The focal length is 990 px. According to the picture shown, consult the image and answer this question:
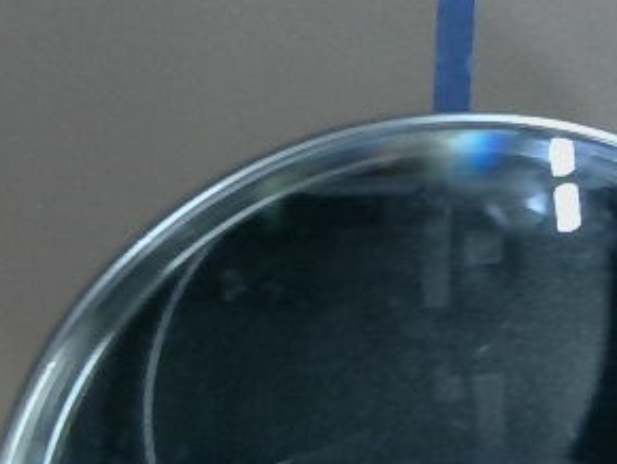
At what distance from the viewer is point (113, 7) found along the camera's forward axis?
260mm

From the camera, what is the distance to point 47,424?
8.63 inches

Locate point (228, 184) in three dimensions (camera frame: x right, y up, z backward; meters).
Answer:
(-0.017, 0.010, -0.214)

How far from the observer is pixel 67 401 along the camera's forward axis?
0.220 m

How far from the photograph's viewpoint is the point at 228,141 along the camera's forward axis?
0.264 meters

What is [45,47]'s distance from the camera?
262 mm

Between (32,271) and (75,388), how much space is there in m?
0.062

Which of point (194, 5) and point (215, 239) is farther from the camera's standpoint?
point (194, 5)

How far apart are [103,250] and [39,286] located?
1.9cm

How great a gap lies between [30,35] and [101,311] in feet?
0.282

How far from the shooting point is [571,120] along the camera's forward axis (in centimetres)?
25.9

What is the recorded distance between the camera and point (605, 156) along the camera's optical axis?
21.2 cm

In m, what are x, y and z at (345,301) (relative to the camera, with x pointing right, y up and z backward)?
(0.009, -0.017, -0.241)

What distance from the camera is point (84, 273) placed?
272 mm

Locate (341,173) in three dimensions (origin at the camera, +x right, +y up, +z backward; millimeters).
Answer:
(7, 13, -222)

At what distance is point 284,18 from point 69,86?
0.058 meters

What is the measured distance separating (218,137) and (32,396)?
8.2 cm

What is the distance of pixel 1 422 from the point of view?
28.0 cm
